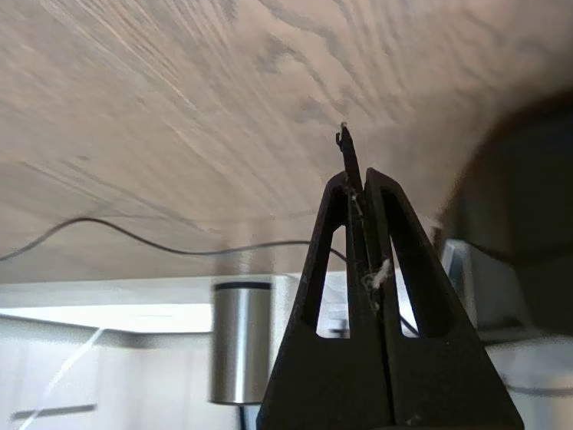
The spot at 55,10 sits 0.378m from the camera.
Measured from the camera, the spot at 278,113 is 0.547m away.
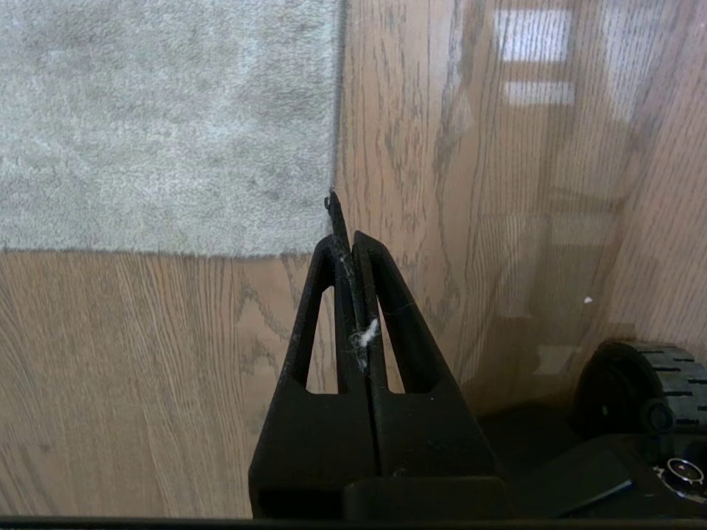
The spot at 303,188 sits 0.453m from the camera.
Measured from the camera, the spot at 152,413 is 0.579m away.
